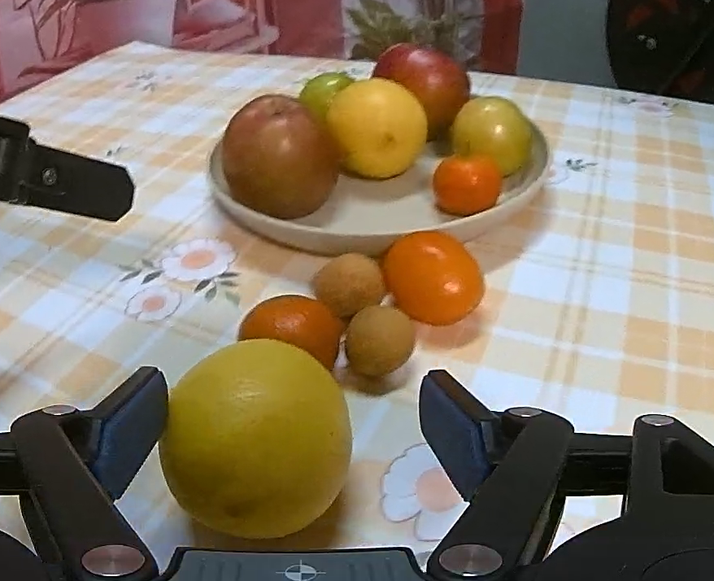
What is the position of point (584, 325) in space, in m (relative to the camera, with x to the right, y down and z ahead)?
(0.097, 0.016, 0.247)

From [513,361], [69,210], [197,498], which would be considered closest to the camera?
[197,498]

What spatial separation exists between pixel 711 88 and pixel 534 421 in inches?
53.26

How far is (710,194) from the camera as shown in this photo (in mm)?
324

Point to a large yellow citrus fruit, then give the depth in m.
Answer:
(257, 437), 0.137 m

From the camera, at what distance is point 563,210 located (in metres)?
0.320

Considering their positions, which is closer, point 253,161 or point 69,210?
point 69,210

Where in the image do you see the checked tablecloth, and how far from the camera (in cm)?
(688, 258), 27.6 cm

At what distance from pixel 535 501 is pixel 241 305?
0.214 meters

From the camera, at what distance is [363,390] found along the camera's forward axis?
22.8cm

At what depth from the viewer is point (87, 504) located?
6.6cm

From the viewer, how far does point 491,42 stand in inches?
40.94

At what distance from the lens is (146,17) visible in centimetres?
72.5

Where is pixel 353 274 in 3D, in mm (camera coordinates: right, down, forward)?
(-2, -6, 248)

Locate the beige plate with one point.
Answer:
(371, 233)

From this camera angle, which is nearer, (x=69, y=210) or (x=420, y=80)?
(x=69, y=210)

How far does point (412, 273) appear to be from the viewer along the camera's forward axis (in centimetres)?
24.4

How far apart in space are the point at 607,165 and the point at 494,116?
0.310 ft

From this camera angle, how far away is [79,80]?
0.587m

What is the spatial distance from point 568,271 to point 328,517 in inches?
6.44
